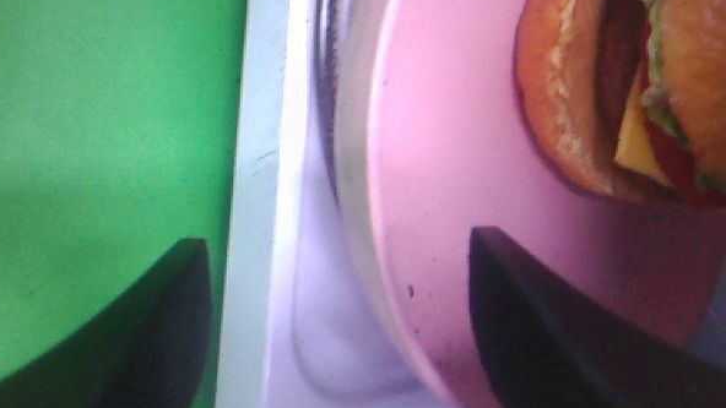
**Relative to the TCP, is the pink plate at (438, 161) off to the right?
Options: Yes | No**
Yes

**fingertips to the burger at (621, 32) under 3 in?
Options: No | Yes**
No

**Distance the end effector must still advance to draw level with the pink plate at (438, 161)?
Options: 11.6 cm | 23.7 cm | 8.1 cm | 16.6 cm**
8.1 cm

